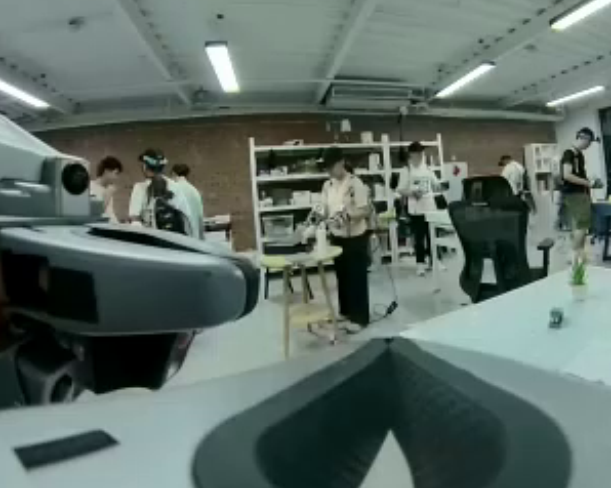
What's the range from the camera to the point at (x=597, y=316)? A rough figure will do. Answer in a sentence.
From where the picture was taken, the point at (x=597, y=316) is about 54 centimetres away.
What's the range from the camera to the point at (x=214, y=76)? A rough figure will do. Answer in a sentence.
From where the picture was taken, the point at (x=214, y=76) is about 415 centimetres away.
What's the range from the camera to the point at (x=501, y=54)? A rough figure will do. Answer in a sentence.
From where the picture was taken, the point at (x=501, y=54) is about 284 centimetres away.
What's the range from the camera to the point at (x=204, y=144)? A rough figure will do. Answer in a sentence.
From where the picture was taken, the point at (x=204, y=144) is about 494 centimetres away.
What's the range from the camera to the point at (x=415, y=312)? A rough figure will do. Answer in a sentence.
From where the picture was taken, the point at (x=415, y=312) is about 280 centimetres away.
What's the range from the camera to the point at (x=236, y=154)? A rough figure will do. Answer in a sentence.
From where the picture was taken, the point at (x=236, y=154) is about 496 centimetres away.
